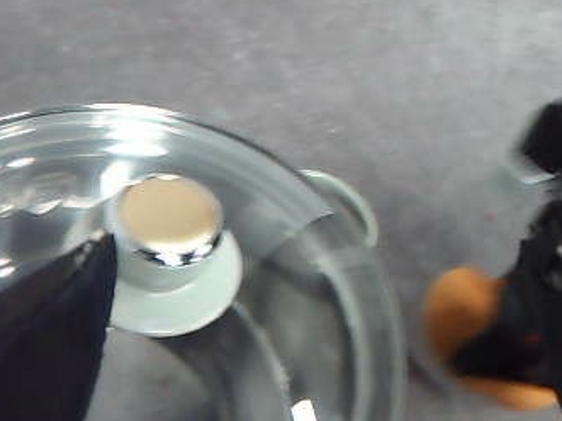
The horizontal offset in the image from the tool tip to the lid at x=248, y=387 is 4.0 centimeters left.
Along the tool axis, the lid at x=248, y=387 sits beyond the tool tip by 23.2 centimeters.
